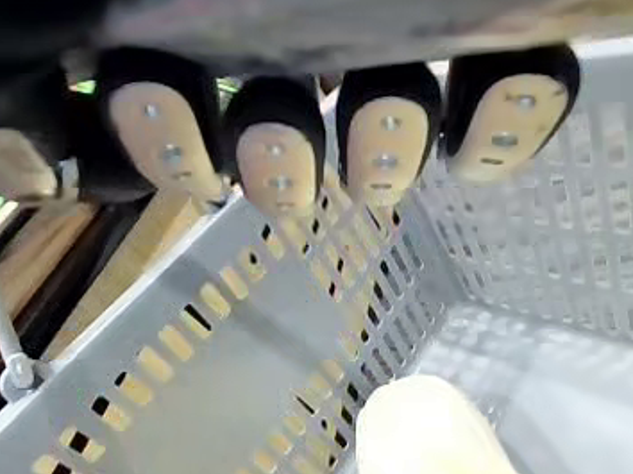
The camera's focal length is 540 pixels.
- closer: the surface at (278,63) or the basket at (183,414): surface at (278,63)
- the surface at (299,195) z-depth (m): 0.097
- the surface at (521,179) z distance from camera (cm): 24.1
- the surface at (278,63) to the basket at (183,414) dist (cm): 20.6
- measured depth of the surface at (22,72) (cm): 6.7
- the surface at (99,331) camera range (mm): 211
